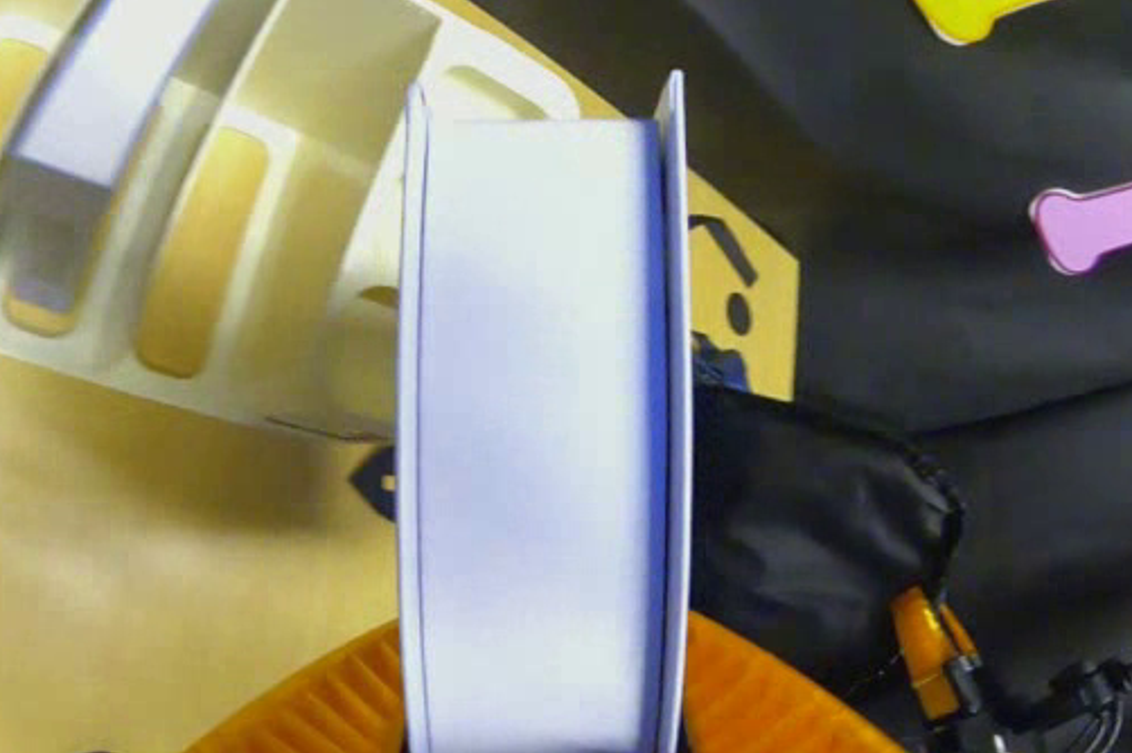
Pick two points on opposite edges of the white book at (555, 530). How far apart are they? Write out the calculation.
Physical size ≈ 4.4 cm
Opposite edges: (400, 530), (688, 530)
Apparent size = 688 - 400 = 288 px
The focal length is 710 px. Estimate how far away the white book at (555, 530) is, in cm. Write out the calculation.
Depth = focal length · physical size / apparent size = 710 · 4.4 / 288 = 10.8 cm
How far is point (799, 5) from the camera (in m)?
0.491
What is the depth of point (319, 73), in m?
0.369
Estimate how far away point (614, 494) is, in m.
0.104
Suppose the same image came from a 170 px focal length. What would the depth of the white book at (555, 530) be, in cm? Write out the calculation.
Depth = focal length · physical size / apparent size = 170 · 4.4 / 288 = 2.6 cm
